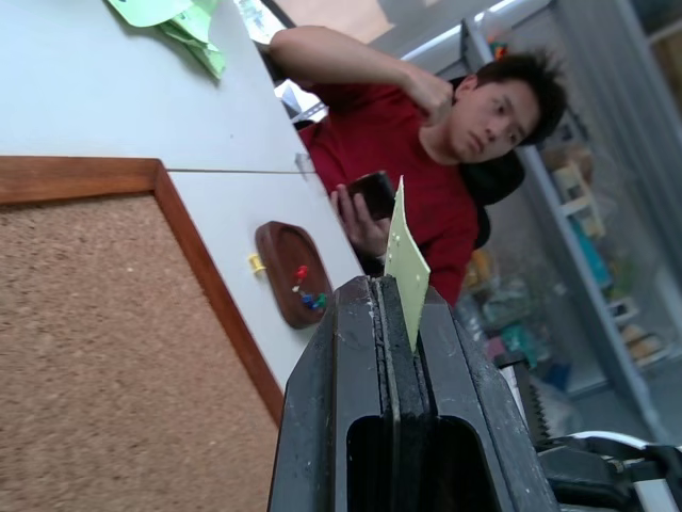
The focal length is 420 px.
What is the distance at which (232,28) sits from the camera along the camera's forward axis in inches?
21.67

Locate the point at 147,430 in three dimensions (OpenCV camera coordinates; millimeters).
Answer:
(-73, 65, 157)

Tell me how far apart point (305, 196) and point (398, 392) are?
487 mm

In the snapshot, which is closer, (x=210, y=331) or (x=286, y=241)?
(x=210, y=331)

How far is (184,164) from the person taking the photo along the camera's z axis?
30.0 centimetres

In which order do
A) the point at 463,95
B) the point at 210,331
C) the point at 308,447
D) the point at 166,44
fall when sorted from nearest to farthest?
the point at 308,447 < the point at 210,331 < the point at 166,44 < the point at 463,95

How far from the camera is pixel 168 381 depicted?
17.6 centimetres

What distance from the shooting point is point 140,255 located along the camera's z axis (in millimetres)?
191

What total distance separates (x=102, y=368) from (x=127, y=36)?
0.860 feet

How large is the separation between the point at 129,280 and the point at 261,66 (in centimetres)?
55.6

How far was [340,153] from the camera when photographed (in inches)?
33.02

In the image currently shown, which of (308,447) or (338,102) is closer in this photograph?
(308,447)

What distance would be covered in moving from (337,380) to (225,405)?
6.18 inches

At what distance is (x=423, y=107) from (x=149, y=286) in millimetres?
754

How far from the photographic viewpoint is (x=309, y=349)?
0.245 ft

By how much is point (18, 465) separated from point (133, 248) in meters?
0.096

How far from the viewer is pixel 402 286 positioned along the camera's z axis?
0.262ft

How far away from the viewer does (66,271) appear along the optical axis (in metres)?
0.154

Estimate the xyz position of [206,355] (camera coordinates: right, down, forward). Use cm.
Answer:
(-6.5, 4.8, 20.4)

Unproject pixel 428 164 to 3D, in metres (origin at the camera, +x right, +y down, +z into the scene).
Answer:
(0.182, -0.193, 0.868)

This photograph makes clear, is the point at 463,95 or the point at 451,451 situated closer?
the point at 451,451

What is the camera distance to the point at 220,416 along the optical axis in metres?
0.195

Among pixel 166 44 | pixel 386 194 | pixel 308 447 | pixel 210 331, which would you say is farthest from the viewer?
pixel 386 194
